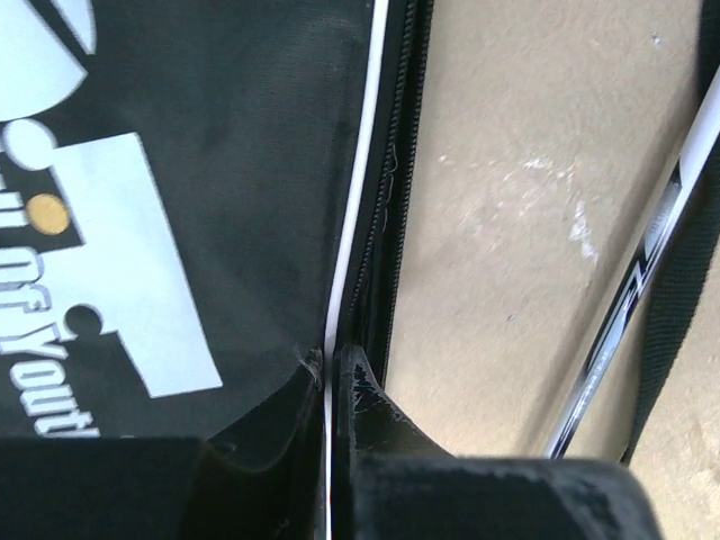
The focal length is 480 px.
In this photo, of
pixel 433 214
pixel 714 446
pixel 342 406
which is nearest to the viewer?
pixel 342 406

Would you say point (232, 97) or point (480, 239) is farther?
point (480, 239)

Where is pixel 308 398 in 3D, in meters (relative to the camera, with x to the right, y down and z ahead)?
(-0.010, 0.026, 0.098)

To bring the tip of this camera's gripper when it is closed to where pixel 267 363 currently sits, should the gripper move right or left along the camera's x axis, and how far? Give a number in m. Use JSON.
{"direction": "left", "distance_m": 0.026}

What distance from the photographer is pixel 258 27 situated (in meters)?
0.127

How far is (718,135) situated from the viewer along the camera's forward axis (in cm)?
14.2

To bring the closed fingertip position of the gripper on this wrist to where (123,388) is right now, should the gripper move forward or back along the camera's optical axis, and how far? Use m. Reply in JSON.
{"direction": "forward", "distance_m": 0.020}

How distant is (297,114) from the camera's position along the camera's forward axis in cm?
13.7

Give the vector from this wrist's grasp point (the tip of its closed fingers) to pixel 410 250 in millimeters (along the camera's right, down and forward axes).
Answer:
(22, -33, 8)

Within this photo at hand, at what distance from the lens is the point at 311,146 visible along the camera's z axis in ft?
0.461

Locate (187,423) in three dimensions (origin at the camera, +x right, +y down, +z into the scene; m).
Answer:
(-0.063, 0.056, 0.175)

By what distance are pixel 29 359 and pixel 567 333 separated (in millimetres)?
184

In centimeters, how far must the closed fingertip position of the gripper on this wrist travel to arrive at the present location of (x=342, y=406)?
5.3

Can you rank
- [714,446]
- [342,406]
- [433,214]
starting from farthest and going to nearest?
[714,446]
[433,214]
[342,406]

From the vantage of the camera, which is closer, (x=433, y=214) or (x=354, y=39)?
(x=354, y=39)

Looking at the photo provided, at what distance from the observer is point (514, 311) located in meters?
0.165

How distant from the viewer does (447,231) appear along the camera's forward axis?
154mm

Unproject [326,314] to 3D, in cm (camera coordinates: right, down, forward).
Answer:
(-1.1, 1.5, 15.8)

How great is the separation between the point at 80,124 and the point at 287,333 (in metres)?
0.086

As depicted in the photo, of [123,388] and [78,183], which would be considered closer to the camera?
[78,183]

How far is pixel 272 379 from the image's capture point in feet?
0.555

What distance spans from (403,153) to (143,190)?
0.077 metres

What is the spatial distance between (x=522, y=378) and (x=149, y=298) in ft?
0.435

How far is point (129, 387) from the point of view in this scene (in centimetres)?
16.8

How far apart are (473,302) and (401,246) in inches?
1.31

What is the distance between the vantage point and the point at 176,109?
0.440 ft

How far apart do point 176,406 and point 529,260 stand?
0.132m
